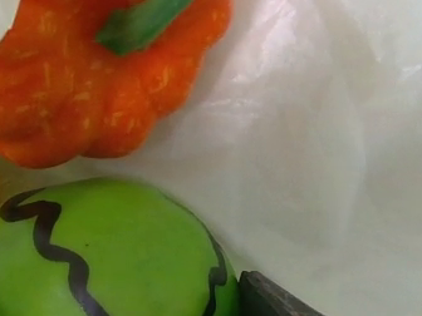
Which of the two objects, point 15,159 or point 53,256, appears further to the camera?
point 15,159

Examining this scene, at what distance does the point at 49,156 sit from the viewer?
13.0 cm

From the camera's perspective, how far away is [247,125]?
168 mm

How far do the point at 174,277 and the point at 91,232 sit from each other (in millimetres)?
20

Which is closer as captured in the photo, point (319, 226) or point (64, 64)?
point (64, 64)

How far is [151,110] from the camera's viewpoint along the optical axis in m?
0.137

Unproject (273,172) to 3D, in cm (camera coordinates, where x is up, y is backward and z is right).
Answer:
(-0.5, -16.8, 1.8)

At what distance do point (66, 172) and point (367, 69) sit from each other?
90mm

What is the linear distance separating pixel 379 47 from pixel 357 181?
3.7cm

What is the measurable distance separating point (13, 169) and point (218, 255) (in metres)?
0.068

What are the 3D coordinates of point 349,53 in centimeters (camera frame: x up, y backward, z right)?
(2.8, -16.2, 3.7)

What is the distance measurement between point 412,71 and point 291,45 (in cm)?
3.2

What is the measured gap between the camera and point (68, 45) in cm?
11.6

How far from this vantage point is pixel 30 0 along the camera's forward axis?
10.5cm

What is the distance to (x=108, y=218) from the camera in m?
0.117

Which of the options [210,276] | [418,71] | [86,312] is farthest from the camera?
[418,71]

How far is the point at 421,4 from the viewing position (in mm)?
159

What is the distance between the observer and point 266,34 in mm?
164

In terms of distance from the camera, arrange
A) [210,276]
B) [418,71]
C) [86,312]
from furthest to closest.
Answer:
1. [418,71]
2. [210,276]
3. [86,312]

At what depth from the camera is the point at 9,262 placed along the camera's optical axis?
0.359 ft

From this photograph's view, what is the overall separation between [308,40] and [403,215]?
0.057 meters

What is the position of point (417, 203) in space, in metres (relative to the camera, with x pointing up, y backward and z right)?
(-0.014, -0.167, 0.058)

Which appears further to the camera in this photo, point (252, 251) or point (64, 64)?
point (252, 251)
